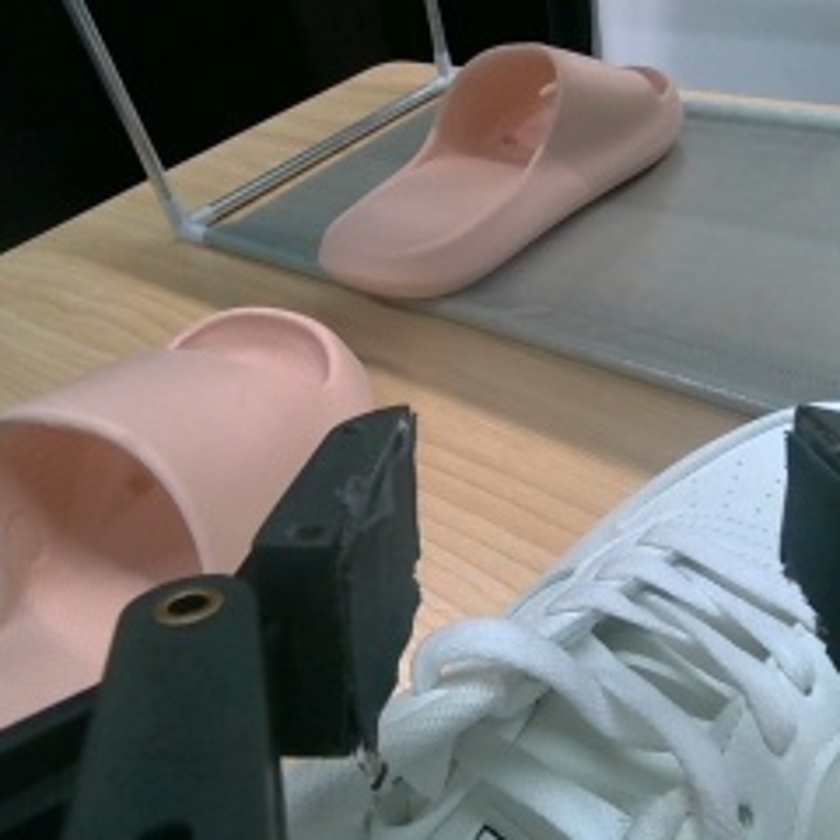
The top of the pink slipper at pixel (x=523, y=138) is 7.4 centimetres above the table.
